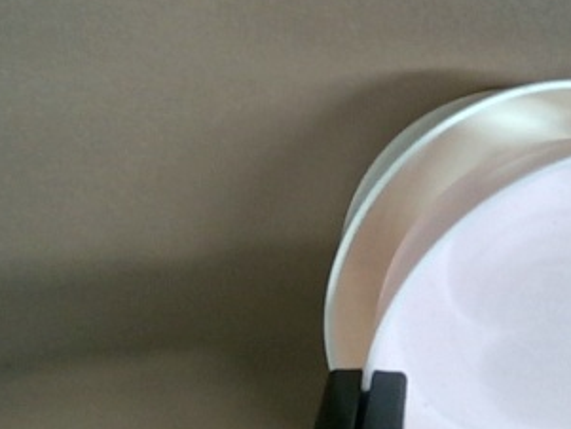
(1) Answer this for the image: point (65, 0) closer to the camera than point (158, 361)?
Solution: Yes.
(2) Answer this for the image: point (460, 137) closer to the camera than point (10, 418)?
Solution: Yes.
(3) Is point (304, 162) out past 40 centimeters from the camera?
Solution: No.
